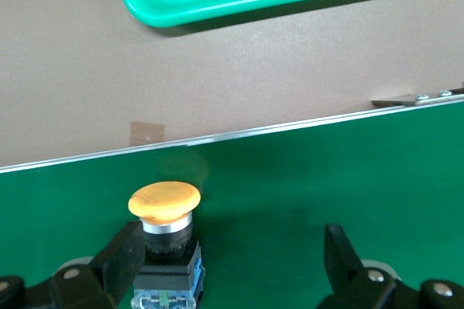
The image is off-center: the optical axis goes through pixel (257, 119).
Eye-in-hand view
**In mm, what is the displacement from the camera's optical center to the yellow-capped button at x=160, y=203? Use the axes x forward, y right, z down.**
(170, -53, 47)

